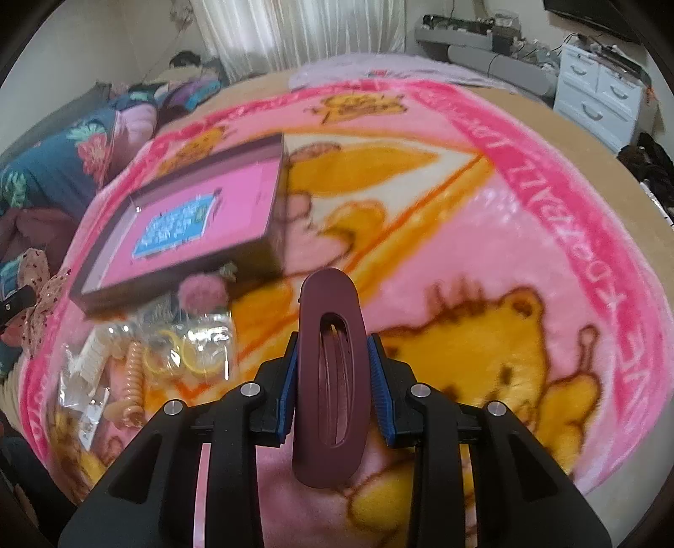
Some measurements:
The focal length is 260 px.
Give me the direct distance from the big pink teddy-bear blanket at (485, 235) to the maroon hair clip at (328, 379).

approx. 178 mm

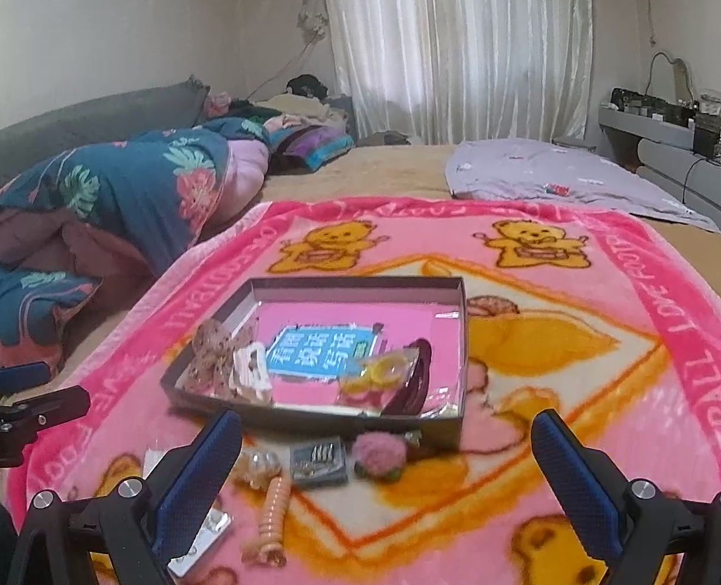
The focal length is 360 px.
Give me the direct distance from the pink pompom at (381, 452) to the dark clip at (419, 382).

approx. 88 mm

